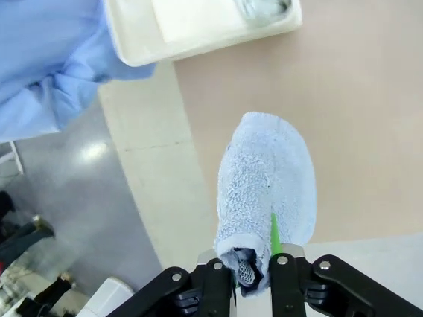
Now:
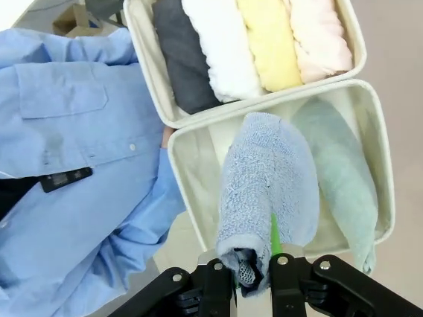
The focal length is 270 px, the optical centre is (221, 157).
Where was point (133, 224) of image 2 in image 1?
[72, 57]
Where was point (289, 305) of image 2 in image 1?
on the gripper
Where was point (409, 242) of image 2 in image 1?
[351, 86]
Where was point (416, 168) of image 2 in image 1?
[346, 1]
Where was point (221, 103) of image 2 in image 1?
out of view
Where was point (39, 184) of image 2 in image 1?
out of view
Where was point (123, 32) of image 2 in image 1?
out of view
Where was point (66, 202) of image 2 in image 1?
[15, 9]
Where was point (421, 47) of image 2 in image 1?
out of view
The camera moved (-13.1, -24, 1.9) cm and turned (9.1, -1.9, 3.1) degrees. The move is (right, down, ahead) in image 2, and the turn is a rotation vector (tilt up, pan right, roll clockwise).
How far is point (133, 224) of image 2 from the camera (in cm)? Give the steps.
Match in image 1: (72, 57)
Lens distortion: too large to triangulate
Depth ≈ 49.1 cm
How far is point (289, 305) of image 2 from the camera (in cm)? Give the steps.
Match in image 1: it moves with the camera, so can't triangulate
Depth ≈ 7.7 cm
